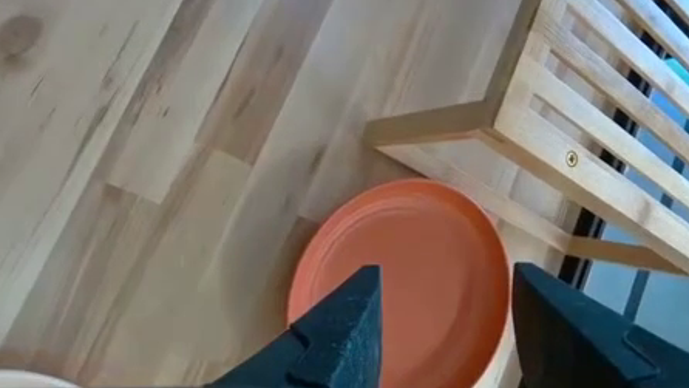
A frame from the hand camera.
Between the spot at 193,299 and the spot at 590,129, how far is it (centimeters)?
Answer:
around 28.0 cm
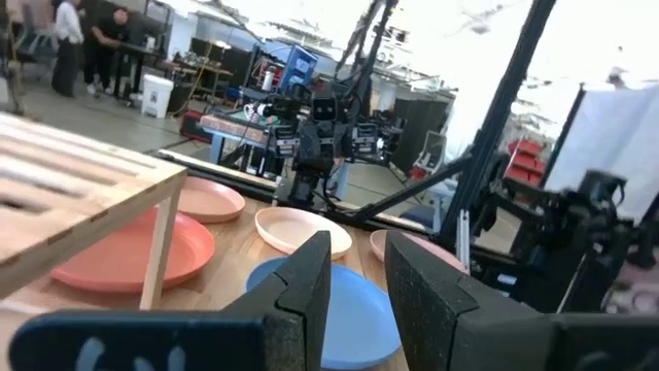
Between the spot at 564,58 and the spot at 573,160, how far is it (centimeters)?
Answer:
around 256.0 cm
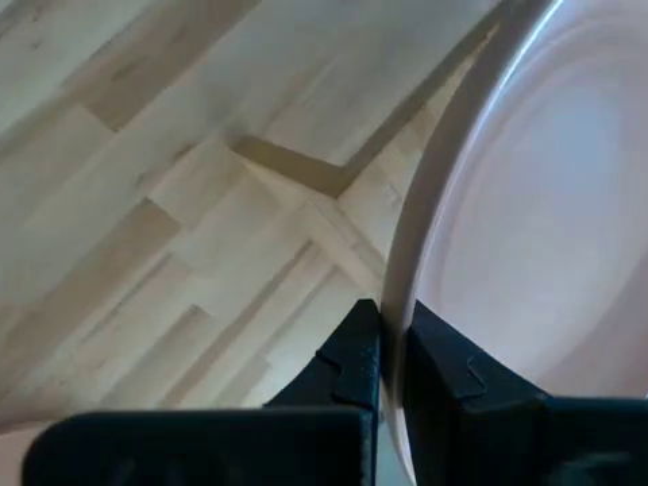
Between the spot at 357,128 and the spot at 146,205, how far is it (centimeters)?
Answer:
around 19.7 cm
